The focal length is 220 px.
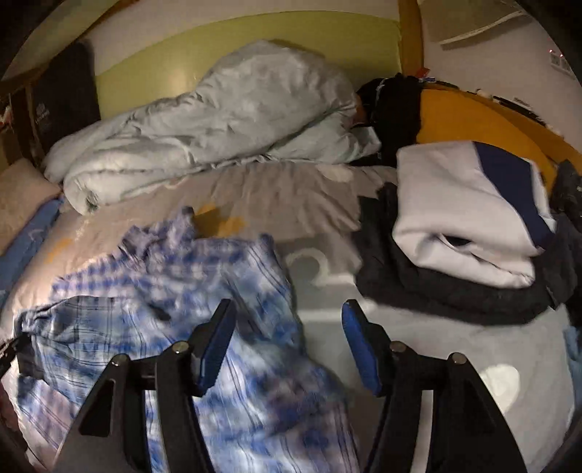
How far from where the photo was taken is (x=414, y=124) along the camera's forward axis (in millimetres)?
542

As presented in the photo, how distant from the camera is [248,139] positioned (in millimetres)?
504

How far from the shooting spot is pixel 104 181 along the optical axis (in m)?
0.498

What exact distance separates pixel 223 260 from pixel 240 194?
0.200 metres

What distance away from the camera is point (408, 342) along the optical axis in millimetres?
194

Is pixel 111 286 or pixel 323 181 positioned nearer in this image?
pixel 111 286

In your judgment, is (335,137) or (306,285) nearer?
(306,285)

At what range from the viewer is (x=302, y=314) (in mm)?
246

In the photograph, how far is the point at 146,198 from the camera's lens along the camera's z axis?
0.529 meters

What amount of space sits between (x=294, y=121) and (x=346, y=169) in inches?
6.89

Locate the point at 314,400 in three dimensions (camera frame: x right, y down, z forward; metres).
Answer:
(0.021, 0.124, 0.148)

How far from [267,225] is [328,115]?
1.163 ft

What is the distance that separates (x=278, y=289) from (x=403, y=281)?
0.139 metres

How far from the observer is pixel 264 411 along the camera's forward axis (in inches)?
5.47

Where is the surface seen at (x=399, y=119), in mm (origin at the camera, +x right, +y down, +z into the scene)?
(351, -399, 558)

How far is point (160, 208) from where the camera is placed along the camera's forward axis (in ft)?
1.568

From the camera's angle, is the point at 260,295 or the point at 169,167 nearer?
the point at 260,295

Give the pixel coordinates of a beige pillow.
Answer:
[18, 197]

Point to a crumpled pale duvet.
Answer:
(218,124)
